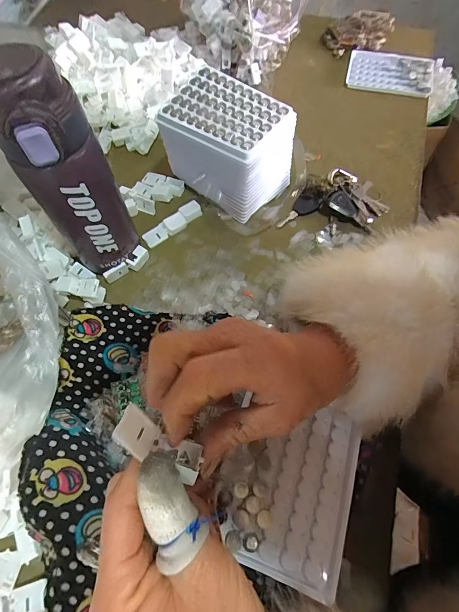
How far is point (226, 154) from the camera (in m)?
0.347
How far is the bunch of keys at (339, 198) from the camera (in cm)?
40.8
